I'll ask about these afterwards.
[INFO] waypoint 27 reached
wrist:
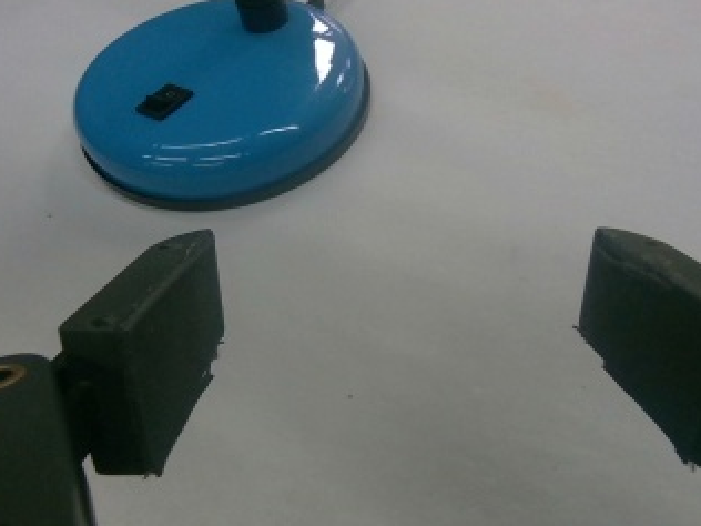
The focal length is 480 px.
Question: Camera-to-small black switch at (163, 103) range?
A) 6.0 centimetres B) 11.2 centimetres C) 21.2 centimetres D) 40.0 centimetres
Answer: C) 21.2 centimetres

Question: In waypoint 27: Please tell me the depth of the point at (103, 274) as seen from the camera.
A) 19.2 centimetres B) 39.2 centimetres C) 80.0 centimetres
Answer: A) 19.2 centimetres

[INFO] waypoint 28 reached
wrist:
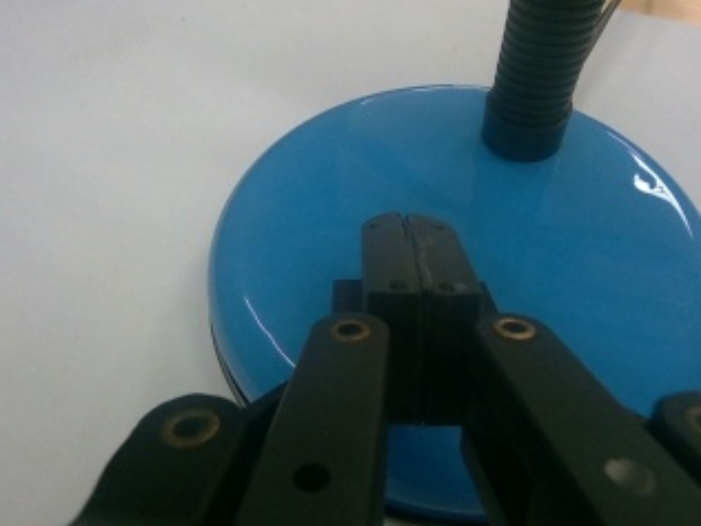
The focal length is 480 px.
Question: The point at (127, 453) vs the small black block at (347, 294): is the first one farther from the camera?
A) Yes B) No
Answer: B) No

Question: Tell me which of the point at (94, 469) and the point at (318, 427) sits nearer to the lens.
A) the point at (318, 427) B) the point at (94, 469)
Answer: A) the point at (318, 427)

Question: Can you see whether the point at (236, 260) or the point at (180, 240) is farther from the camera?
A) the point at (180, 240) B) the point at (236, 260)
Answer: A) the point at (180, 240)

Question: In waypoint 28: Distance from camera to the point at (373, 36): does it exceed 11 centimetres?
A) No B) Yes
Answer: B) Yes

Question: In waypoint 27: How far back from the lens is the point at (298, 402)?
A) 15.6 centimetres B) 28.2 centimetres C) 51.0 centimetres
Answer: A) 15.6 centimetres

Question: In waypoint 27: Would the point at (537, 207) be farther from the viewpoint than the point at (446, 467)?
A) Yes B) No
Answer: A) Yes

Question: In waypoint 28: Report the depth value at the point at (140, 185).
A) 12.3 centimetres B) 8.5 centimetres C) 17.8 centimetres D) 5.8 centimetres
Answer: C) 17.8 centimetres

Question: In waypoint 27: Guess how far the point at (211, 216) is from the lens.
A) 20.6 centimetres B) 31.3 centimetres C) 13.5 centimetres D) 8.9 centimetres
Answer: A) 20.6 centimetres

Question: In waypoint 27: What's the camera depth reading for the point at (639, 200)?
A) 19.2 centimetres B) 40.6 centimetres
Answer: A) 19.2 centimetres

